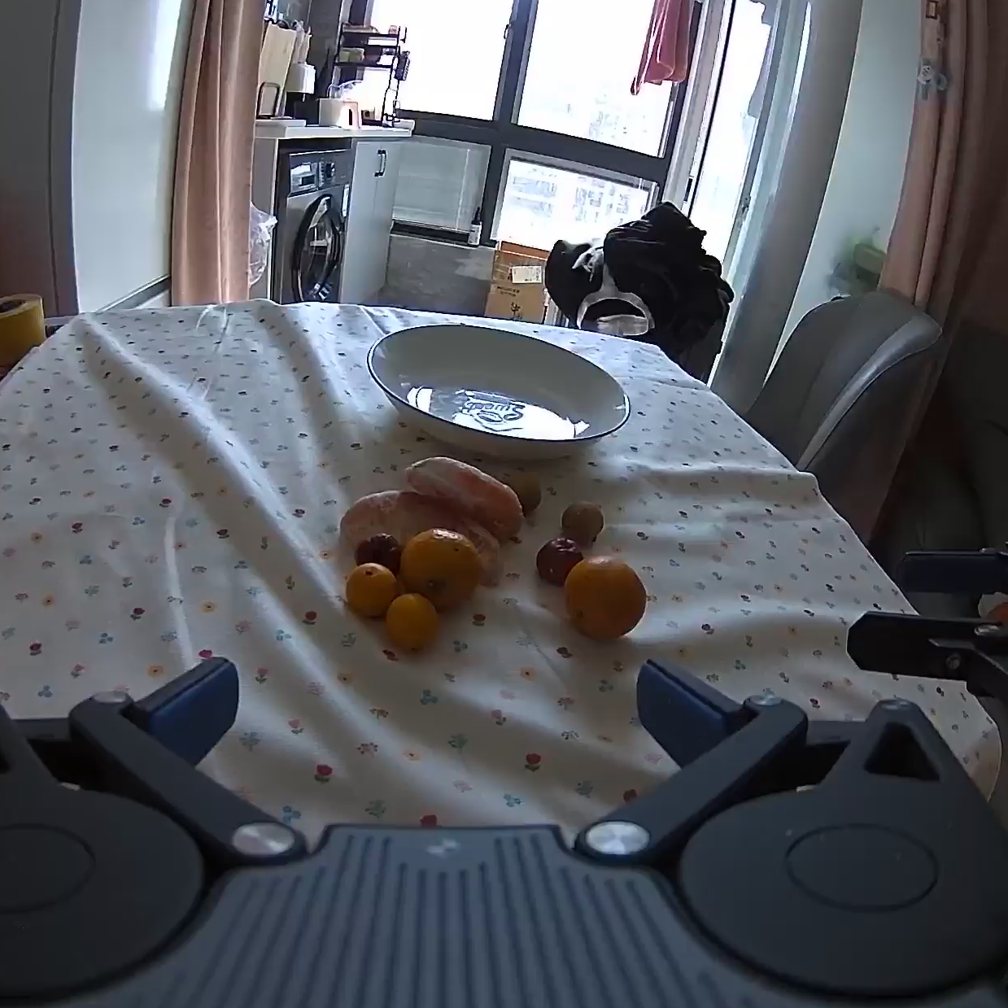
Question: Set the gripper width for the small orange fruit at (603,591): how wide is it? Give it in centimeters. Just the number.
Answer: 4

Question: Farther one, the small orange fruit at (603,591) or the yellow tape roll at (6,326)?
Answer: yellow tape roll

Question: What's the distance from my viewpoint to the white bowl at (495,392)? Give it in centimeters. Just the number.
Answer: 50

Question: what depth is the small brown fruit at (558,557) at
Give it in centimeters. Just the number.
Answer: 33

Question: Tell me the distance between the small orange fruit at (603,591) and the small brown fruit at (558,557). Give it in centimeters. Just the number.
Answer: 5

